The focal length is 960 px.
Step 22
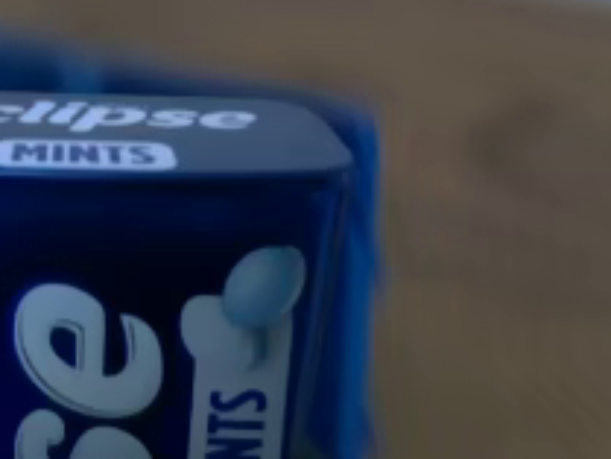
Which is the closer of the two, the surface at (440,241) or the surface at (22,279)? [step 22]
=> the surface at (22,279)
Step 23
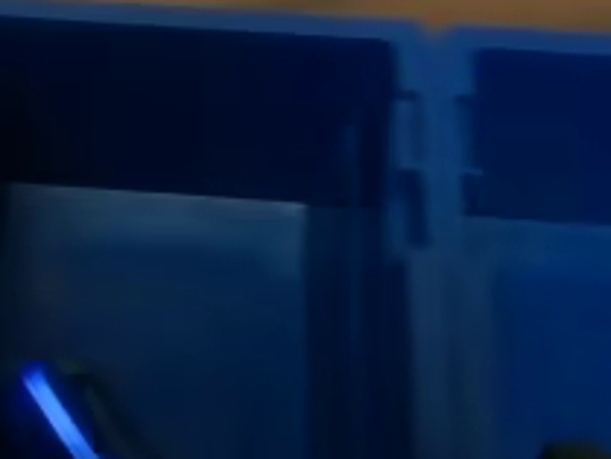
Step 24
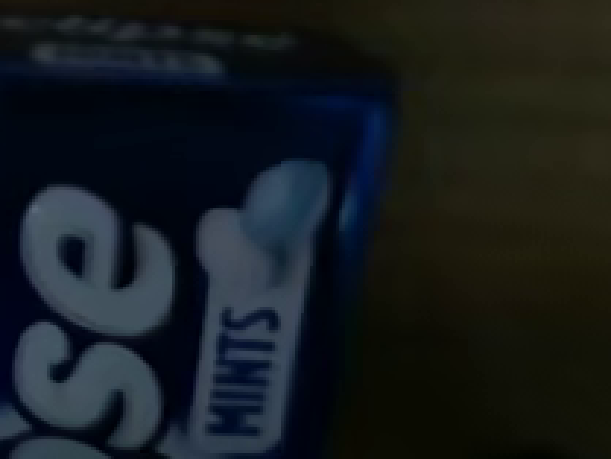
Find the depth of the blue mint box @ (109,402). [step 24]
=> 7.1 cm
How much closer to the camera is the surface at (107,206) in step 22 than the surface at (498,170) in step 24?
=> 3.5 cm
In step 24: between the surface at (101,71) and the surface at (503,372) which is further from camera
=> the surface at (503,372)
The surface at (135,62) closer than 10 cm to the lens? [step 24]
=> yes
